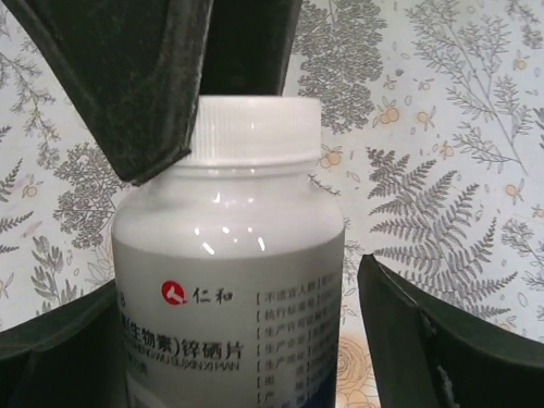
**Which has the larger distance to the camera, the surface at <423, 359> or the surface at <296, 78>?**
In this photo, of the surface at <423, 359> and the surface at <296, 78>, the more distant one is the surface at <296, 78>.

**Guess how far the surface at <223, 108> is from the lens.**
The distance from the camera to the surface at <223, 108> is 0.072 metres.

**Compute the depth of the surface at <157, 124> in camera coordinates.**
The camera sees the surface at <157, 124> at a depth of 0.069 metres.

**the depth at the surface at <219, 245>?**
The surface at <219, 245> sits 0.071 metres from the camera.

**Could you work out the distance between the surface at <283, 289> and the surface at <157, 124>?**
In the real scene, the surface at <283, 289> and the surface at <157, 124> are separated by 0.035 metres, point to point.

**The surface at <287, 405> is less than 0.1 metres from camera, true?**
Yep

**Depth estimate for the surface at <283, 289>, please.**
From the lens, the surface at <283, 289> is about 0.075 metres away.

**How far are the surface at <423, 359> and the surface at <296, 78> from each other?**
The distance of the surface at <423, 359> from the surface at <296, 78> is about 0.288 metres.

